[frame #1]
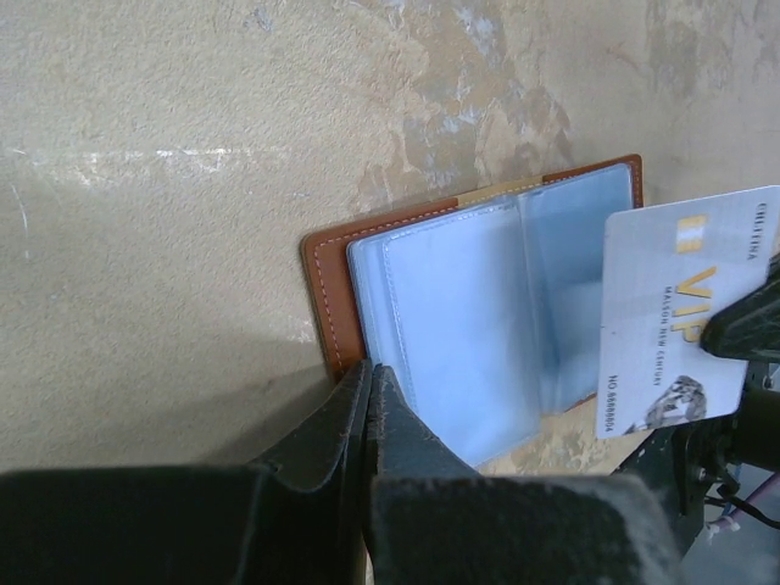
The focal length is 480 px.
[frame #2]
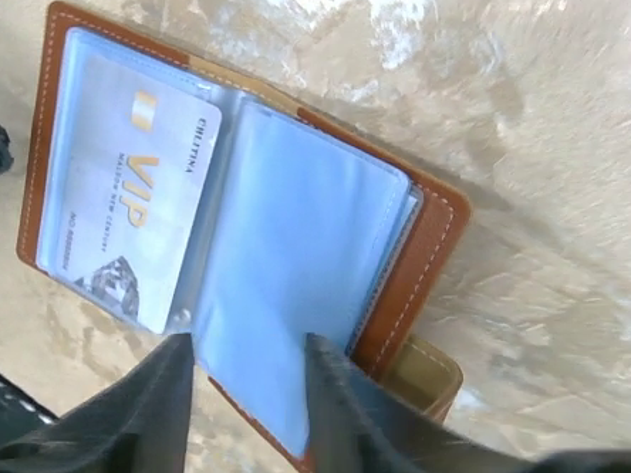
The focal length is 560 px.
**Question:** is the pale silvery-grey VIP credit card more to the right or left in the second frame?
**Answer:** Left

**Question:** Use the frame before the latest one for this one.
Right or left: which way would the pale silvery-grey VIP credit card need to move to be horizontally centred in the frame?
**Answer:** Left

